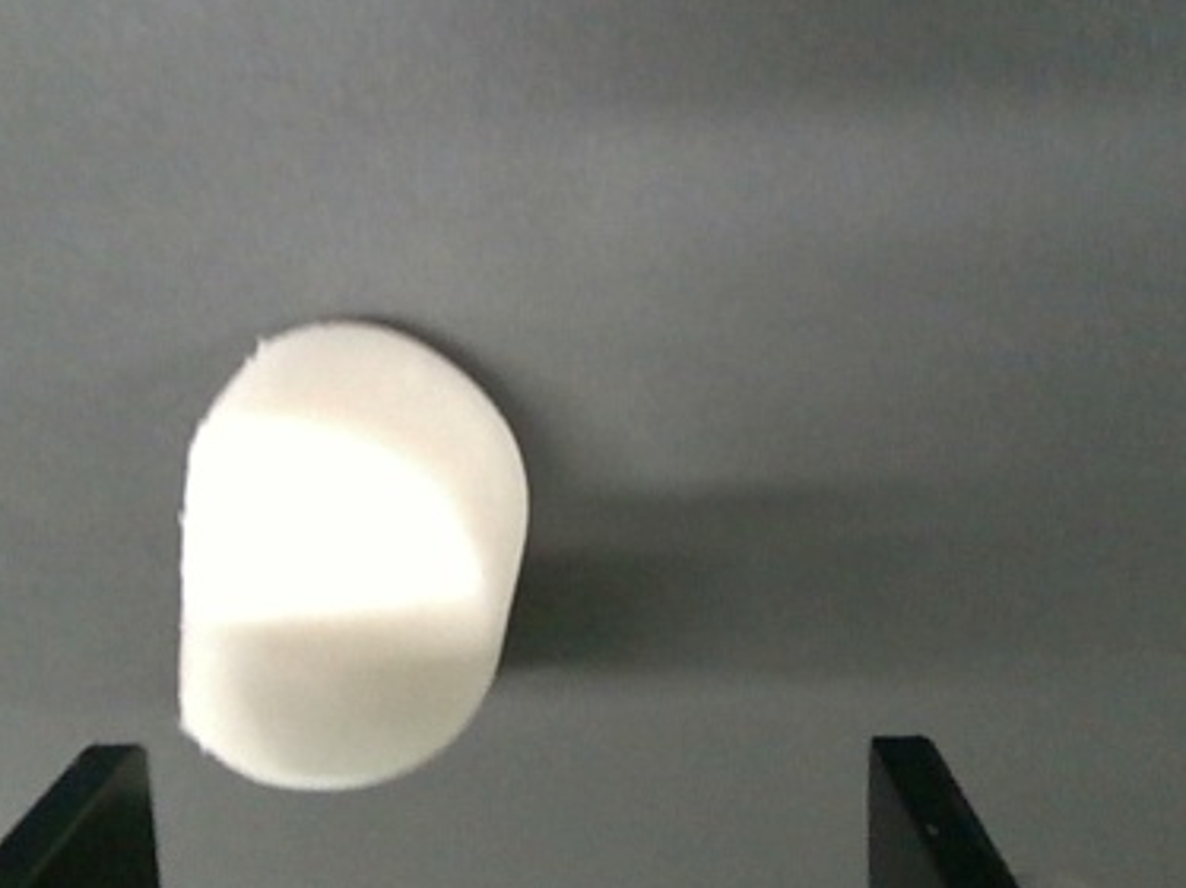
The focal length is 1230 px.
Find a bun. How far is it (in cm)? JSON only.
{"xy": [356, 553], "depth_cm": 15.8}
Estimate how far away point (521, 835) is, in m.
0.218
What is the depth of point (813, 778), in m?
0.206
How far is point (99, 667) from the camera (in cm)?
20.9
